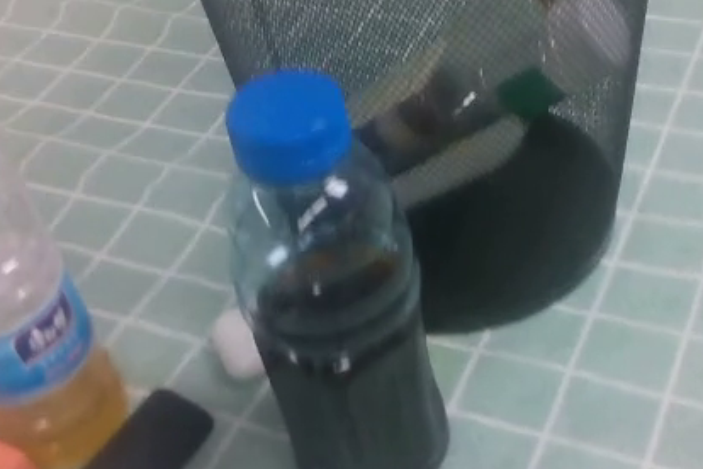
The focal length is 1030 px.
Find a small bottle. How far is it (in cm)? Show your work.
Pixel: (325, 264)
Endpoints: (241, 312), (417, 268)
Size in pixels = √((417 − 241)² + (312 − 268)²) = 181 px
Physical size ≈ 6.8 cm
Distance = focal length × physical size / size in pixels = 1030 × 6.8 / 181 = 38.7 cm
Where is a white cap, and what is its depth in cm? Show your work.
Pixel: (233, 340)
Endpoints: (221, 316), (252, 378)
Size in pixels = √((252 − 221)² + (378 − 316)²) = 69 px
Physical size ≈ 3.7 cm
Distance = focal length × physical size / size in pixels = 1030 × 3.7 / 69 = 55.2 cm
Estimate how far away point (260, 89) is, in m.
0.352
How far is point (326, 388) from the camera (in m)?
0.396
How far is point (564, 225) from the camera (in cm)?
53.5
